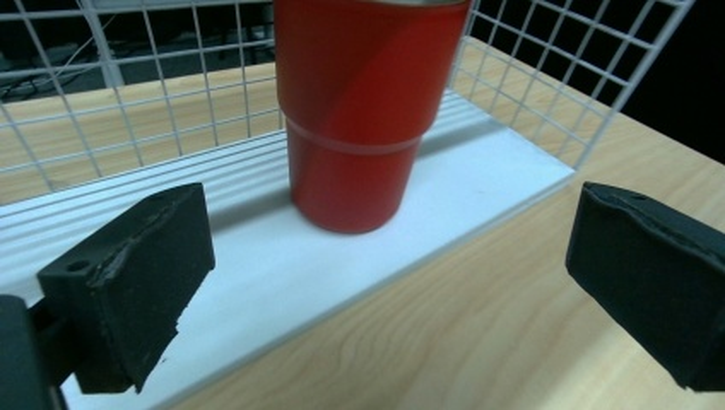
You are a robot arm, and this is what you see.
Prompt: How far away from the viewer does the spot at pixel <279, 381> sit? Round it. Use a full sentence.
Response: The picture puts the spot at pixel <279, 381> at a depth of 7 inches.

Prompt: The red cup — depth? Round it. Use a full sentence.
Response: Seen from the camera, the red cup lies at a depth of 6 inches.

